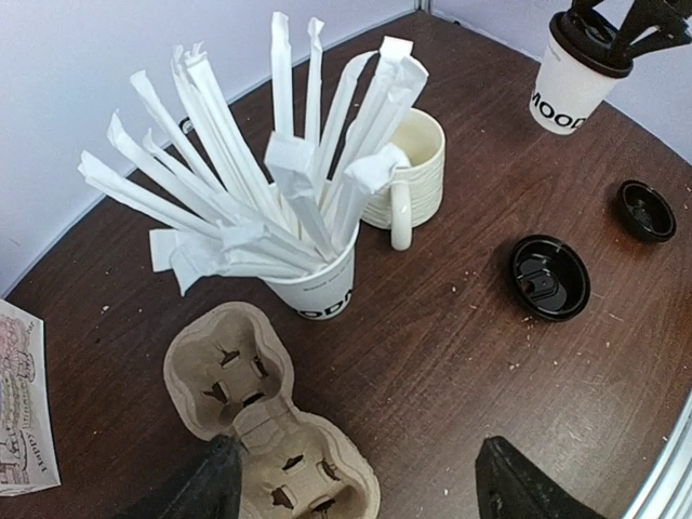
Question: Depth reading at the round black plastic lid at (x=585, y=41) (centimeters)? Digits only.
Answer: 22.6

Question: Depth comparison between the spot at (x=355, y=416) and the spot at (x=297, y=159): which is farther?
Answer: spot at (x=355, y=416)

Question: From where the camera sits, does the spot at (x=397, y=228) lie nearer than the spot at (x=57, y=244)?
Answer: Yes

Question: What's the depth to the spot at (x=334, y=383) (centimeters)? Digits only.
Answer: 30.2

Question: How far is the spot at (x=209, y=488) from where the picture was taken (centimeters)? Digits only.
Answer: 7.4

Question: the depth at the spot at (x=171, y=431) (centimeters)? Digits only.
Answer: 28.8

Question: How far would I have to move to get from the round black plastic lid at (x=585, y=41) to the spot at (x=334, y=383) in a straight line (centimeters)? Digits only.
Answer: 37.0

